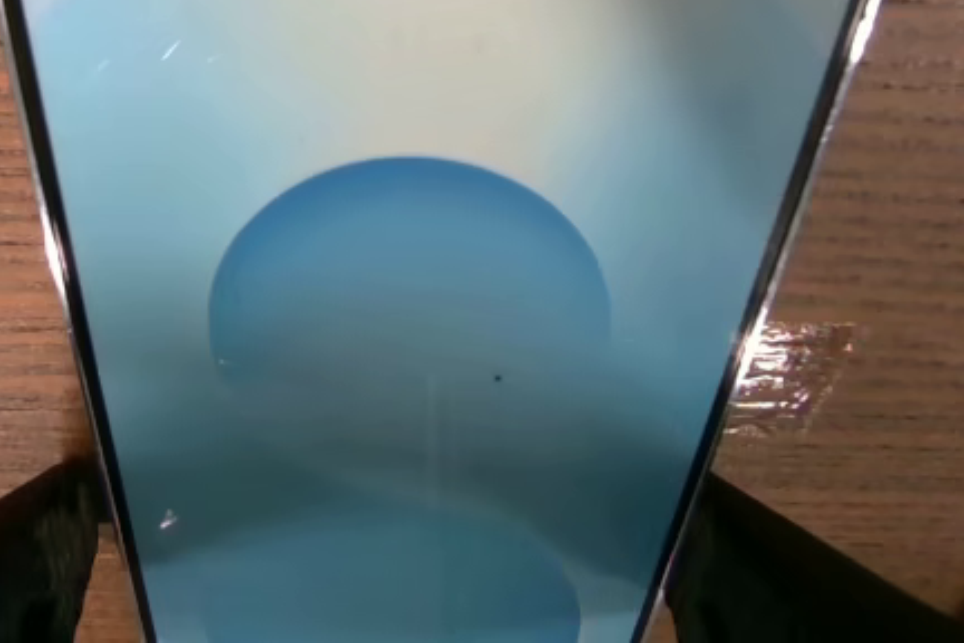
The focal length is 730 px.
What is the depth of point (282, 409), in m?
0.077
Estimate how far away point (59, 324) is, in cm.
8.3
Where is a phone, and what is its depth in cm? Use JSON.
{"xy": [431, 77], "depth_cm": 6.1}
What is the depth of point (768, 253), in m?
0.070
